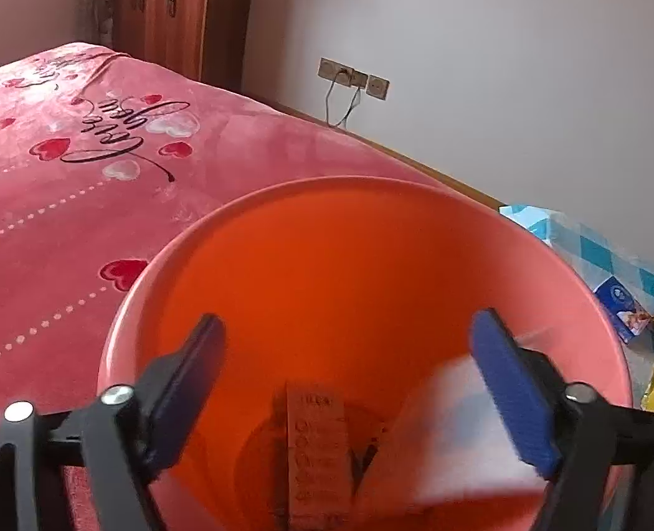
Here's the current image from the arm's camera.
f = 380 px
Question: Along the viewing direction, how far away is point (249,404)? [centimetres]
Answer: Looks like 21.6 cm.

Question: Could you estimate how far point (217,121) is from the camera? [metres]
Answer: About 0.688 m.

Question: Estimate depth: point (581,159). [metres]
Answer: Somewhere near 1.198 m.

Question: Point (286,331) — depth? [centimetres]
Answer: Depth: 22.4 cm.

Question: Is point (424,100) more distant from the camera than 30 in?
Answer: Yes.

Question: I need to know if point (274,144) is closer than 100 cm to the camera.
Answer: Yes.

